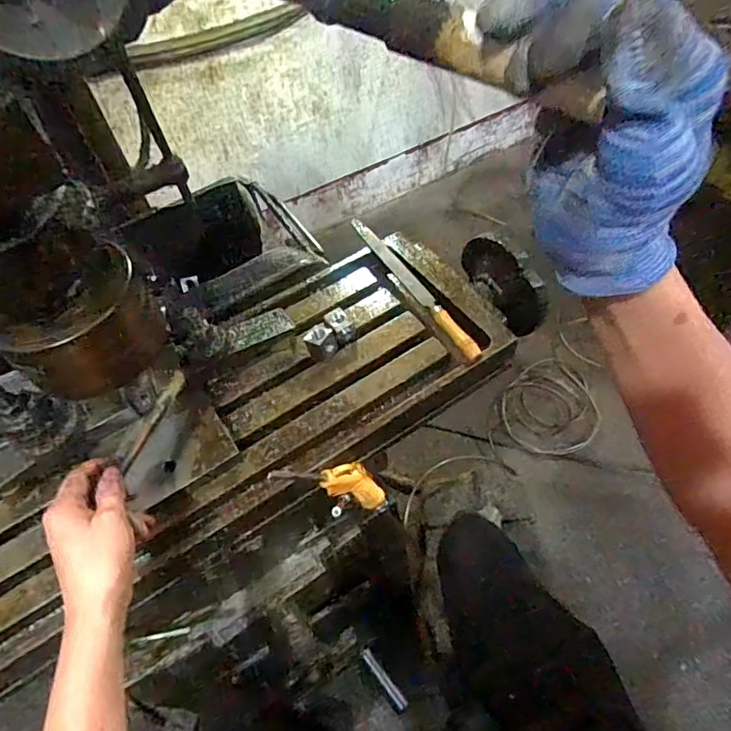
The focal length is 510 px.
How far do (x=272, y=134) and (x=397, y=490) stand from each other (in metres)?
1.195

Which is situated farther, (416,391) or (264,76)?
(264,76)

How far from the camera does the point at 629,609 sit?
1.206 m

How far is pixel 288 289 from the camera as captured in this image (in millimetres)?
665

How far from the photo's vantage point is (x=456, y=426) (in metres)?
1.488

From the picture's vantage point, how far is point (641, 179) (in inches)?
7.05

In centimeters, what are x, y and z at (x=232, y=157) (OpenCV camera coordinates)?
(-43.1, -67.2, 165.7)

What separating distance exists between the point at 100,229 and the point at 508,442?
128.6 cm

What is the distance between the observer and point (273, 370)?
1.942 feet

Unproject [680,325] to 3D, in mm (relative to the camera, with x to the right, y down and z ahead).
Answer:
(150, -19, 244)

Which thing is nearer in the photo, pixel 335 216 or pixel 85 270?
pixel 85 270

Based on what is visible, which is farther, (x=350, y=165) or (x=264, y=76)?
(x=350, y=165)

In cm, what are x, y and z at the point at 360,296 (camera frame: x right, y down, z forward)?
(-0.7, -8.8, 65.2)

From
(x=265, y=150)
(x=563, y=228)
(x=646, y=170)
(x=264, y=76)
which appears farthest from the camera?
(x=265, y=150)

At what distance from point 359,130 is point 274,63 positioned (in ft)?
1.347

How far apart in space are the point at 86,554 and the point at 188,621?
0.874 feet

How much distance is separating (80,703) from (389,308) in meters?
0.466

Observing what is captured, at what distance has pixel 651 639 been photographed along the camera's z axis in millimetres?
1157

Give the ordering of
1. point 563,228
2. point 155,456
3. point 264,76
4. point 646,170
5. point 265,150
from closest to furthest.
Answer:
point 646,170 → point 563,228 → point 155,456 → point 264,76 → point 265,150

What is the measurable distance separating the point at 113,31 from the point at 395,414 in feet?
1.336

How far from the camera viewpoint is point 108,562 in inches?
14.65

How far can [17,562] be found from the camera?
50.9cm

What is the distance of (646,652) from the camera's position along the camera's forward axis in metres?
1.156
